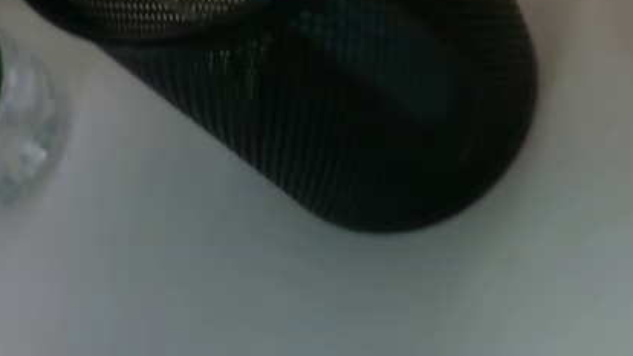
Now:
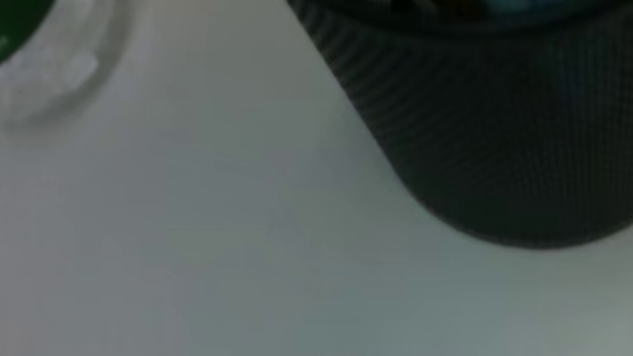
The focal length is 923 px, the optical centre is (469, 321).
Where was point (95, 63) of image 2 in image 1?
[44, 153]
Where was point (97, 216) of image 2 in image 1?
[61, 275]
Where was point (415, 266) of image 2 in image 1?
[314, 266]
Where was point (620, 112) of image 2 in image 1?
[390, 89]
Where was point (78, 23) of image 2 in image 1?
[22, 121]
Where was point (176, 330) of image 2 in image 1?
[132, 355]
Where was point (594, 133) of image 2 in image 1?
[379, 111]
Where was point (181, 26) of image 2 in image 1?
[111, 112]
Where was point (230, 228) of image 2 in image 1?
[165, 264]
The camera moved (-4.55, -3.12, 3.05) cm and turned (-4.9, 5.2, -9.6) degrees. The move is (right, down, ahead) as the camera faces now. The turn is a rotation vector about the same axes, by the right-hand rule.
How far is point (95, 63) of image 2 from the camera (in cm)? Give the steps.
In image 1: (44, 153)
Lens distortion: too large to triangulate
Estimated depth ≈ 21.8 cm
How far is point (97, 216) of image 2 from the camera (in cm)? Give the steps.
In image 1: (61, 275)
Lens distortion: small
Without the rotation = (61, 275) rotated by (4.9, -5.2, 9.6) degrees = (-27, 113)
Parallax in x = -27 - 97 = -124 px
Pixels from centre = -27 - 469 = -496 px
Depth = (focal length · move right - pixels from centre · move ahead) / parallax = (923 · (-4.55) - (-496) · 3.05) / (-124) = (-4199.65 - (-1512.8)) / (-124) = -2686.85 / (-124) = 21.7 cm
